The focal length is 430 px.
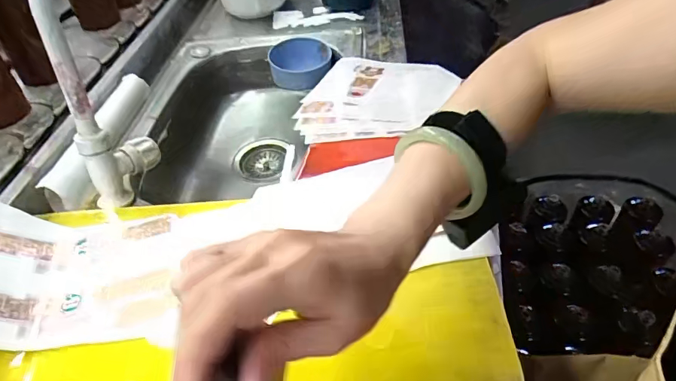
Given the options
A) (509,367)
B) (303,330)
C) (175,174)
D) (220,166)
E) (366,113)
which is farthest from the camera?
(175,174)

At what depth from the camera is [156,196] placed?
0.881 m

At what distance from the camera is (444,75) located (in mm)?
641

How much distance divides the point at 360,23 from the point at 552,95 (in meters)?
0.580

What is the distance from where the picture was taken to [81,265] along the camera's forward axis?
450 mm

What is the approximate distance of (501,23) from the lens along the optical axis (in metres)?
2.242

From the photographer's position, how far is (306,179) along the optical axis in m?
0.506

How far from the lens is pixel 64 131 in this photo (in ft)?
1.695

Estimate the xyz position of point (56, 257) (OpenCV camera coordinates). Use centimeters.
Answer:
(-29.6, 7.1, 45.5)

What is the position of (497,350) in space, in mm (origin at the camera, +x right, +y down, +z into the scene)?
(125, 126, 339)

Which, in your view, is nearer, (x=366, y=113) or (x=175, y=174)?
(x=366, y=113)

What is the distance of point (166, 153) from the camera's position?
87.1 centimetres

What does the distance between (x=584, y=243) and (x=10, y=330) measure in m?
1.039

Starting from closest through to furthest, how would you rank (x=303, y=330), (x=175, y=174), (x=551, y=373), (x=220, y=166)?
1. (x=303, y=330)
2. (x=551, y=373)
3. (x=220, y=166)
4. (x=175, y=174)

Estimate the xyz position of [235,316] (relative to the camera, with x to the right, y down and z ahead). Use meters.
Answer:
(-0.043, 0.052, 0.179)

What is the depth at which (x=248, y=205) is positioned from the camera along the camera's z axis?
1.607ft

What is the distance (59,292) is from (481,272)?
1.337 ft

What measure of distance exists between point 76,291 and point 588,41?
0.498 m

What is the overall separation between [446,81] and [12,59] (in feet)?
2.272

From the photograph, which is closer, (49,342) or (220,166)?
(49,342)

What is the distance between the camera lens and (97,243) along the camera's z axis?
1.529 feet

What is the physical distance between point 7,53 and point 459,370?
2.644 ft

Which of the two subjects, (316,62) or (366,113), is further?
(316,62)
